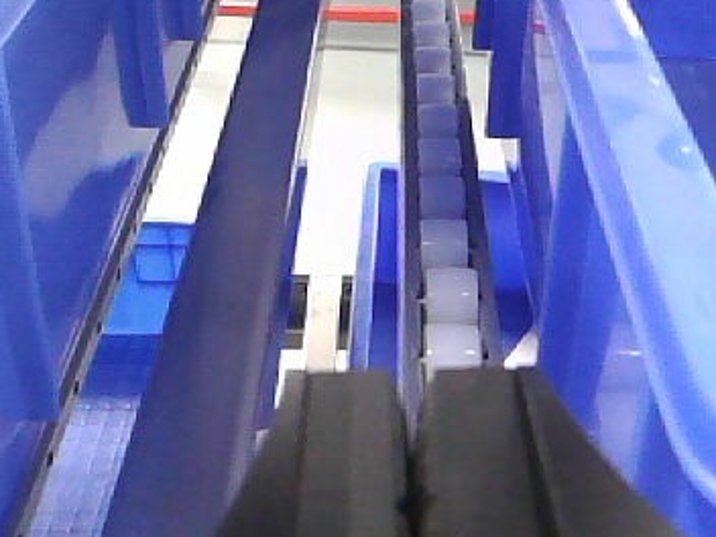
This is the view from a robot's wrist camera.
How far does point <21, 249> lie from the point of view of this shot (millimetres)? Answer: The distance from the camera to point <21, 249> is 281 millimetres.
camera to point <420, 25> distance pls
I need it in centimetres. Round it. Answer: Relative to the camera, point <420, 25> sits at a depth of 58 centimetres.
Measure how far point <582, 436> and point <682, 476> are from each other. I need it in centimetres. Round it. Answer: A string stretched from point <582, 436> to point <682, 476> would measure 8 centimetres.
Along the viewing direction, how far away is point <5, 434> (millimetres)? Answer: Relative to the camera, point <5, 434> sits at a depth of 297 millimetres.
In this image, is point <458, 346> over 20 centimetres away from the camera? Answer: yes
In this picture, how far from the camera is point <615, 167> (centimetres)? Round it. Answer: The depth of point <615, 167> is 17 centimetres.
